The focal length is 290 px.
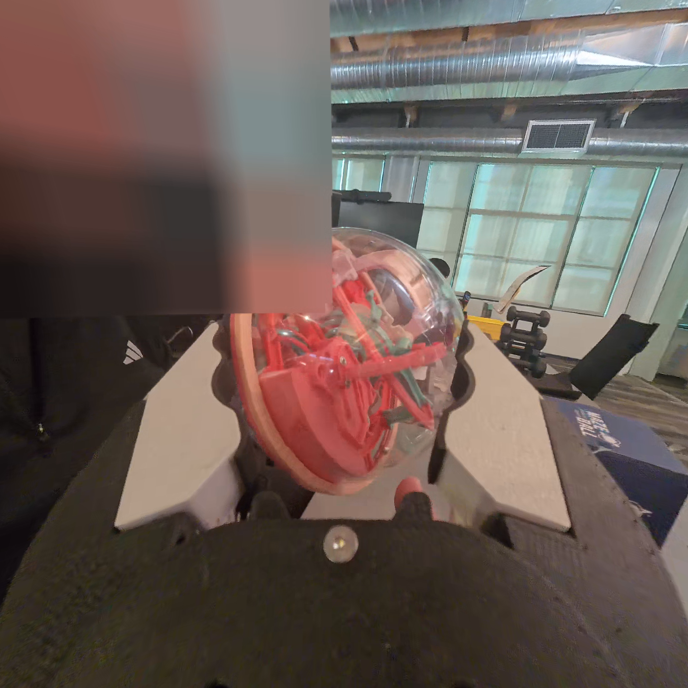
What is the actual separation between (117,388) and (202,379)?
292 mm

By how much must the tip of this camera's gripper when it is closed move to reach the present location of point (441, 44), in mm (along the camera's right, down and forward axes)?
(842, -2568, 2338)

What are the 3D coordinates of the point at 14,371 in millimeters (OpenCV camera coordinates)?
(-256, 22, 224)

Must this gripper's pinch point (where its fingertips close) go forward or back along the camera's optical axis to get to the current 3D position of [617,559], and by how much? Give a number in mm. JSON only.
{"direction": "back", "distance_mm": 101}

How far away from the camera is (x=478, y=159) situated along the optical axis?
4423 mm

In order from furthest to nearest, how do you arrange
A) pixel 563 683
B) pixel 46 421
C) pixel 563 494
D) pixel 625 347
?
pixel 625 347 > pixel 46 421 > pixel 563 494 > pixel 563 683

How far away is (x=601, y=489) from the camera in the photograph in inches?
2.44

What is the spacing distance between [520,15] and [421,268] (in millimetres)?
3094

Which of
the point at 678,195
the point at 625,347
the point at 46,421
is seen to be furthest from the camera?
the point at 678,195

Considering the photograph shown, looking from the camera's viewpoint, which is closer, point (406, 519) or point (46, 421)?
point (406, 519)

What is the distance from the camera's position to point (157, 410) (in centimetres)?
7.9

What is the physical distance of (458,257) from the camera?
15.943 ft

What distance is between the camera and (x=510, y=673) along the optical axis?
0.037m

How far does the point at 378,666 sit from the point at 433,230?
5.435 metres

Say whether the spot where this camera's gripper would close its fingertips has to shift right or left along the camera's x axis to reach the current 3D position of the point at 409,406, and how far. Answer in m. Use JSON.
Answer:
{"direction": "right", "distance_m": 0.028}

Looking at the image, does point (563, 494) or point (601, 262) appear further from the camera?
point (601, 262)

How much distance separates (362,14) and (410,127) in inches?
94.59

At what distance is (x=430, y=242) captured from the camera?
493.9 cm

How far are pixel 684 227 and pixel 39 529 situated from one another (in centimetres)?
590.1

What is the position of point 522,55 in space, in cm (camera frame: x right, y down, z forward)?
(145.3, -234.8, 234.9)

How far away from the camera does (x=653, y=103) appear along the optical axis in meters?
3.267

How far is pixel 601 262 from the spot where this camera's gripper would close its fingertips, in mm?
5760

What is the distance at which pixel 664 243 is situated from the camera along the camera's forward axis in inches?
151.13

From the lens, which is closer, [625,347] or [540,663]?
[540,663]

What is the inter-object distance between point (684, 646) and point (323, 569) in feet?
0.177

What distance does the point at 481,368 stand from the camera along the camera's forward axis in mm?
97

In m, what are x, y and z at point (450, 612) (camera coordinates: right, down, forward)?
(0.015, 0.039, 0.042)
